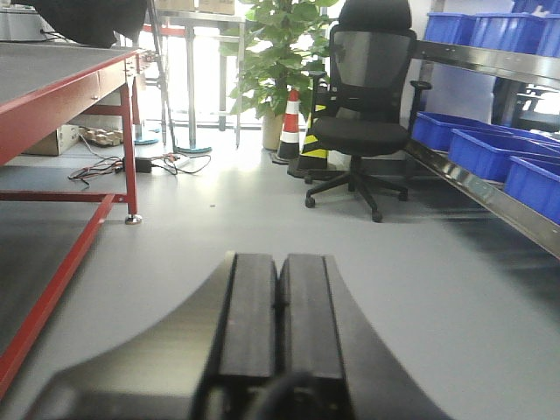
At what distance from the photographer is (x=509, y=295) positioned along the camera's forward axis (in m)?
1.699

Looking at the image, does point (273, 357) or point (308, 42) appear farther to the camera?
point (308, 42)

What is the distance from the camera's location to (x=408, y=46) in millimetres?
2440

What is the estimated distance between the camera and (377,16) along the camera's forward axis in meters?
2.408

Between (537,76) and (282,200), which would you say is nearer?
(537,76)

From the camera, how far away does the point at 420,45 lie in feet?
7.983

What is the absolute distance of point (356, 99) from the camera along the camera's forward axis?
2561 mm

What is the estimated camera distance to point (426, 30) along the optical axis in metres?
2.411

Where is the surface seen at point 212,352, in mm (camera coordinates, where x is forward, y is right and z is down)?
(78, -10, 29)

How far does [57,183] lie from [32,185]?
12.4cm

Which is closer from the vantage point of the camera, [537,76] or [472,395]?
[472,395]

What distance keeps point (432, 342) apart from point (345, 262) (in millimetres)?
527

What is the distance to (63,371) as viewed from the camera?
7.1cm

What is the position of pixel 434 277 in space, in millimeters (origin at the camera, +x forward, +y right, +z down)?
(1797, 680, 367)

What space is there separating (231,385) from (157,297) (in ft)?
5.214

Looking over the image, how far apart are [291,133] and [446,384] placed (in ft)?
6.784

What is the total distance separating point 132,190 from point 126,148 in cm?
20.5

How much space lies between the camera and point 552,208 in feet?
5.028

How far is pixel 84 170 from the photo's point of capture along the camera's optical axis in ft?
8.790

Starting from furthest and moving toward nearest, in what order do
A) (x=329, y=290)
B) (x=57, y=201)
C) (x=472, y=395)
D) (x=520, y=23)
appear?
(x=57, y=201) → (x=520, y=23) → (x=472, y=395) → (x=329, y=290)

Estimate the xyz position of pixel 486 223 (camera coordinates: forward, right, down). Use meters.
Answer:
(2.313, 1.153, 0.183)

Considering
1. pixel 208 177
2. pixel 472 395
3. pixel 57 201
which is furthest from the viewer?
pixel 208 177

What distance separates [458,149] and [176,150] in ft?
5.991
